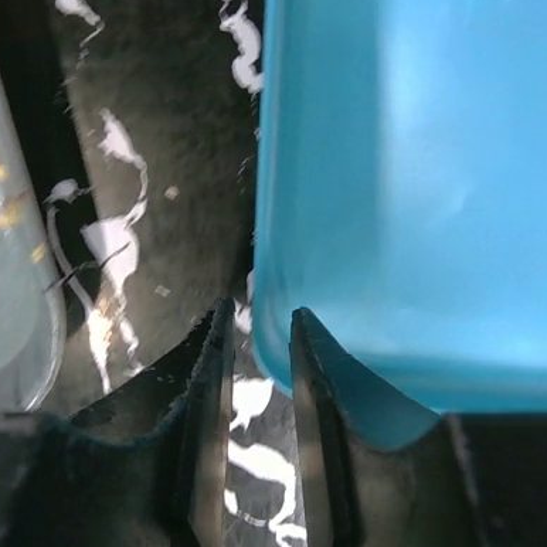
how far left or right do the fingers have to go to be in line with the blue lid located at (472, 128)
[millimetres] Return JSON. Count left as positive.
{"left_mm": -54}
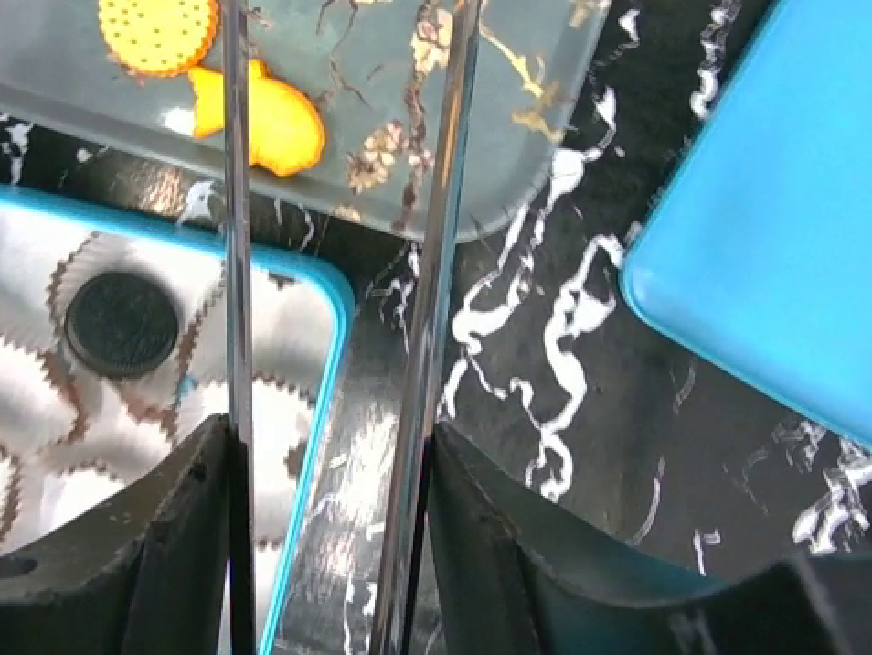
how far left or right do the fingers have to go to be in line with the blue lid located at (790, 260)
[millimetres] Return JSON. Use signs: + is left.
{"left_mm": -190}
